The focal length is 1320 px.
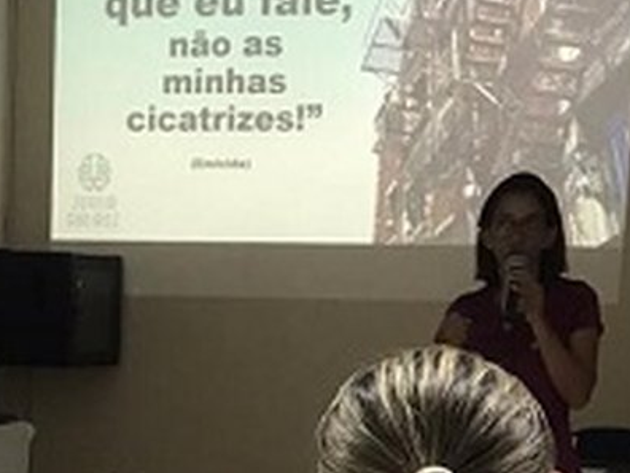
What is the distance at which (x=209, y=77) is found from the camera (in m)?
4.73

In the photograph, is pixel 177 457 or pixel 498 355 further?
pixel 177 457

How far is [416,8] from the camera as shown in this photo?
15.4 feet

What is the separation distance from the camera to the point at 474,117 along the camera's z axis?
4692 mm

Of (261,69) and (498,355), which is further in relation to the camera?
(261,69)

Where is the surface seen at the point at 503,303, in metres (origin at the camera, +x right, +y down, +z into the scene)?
(0.45, 0.17, 3.32)

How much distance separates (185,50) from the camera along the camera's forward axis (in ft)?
15.6

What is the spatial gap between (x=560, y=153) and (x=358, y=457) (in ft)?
11.7

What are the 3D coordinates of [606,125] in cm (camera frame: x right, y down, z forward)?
(96, -37, 463)

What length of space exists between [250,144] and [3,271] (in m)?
0.98

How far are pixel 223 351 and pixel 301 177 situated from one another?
69 cm

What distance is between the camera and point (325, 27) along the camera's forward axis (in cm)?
470

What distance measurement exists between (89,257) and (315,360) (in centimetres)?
90

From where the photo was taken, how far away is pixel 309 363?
4.79m

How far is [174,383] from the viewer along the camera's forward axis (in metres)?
4.85

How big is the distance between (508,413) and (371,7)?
359 centimetres

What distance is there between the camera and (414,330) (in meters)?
4.74

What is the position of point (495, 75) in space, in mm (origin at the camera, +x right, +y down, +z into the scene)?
(606, -547, 4685)

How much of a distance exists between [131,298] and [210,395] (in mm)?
463

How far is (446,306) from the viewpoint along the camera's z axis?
472cm
